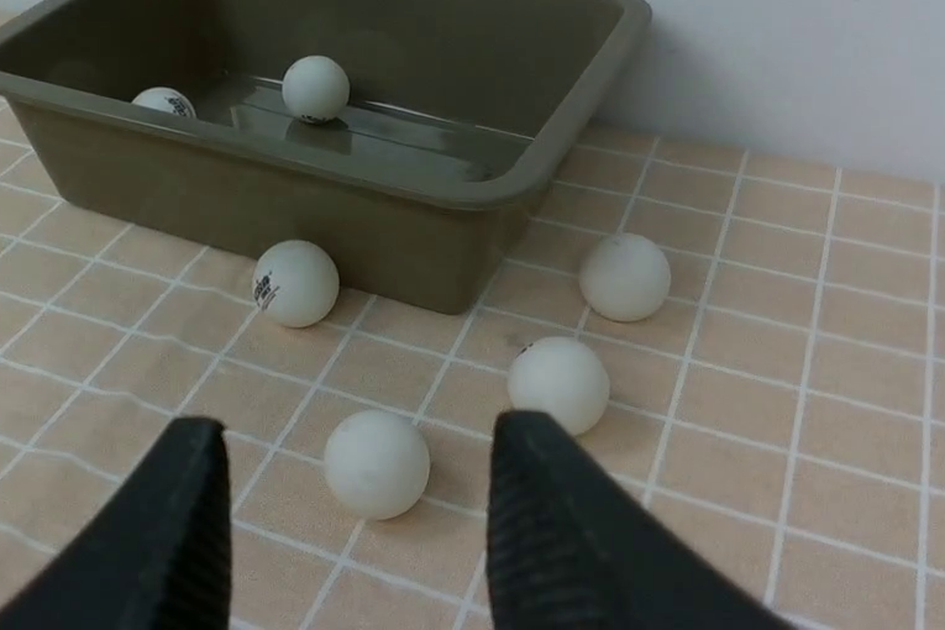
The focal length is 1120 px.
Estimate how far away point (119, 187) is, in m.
0.58
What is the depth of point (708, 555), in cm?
41.5
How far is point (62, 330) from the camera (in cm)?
53.1
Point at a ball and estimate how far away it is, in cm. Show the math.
Location: (377, 452)
Edge pixels: (377, 410), (377, 519)
Size in the image = 519 - 410 = 109 px
Actual size ≈ 4.0 cm
Distance from the camera = focal length · actual size / size in the image = 1120 · 4.0 / 109 = 41.1 cm
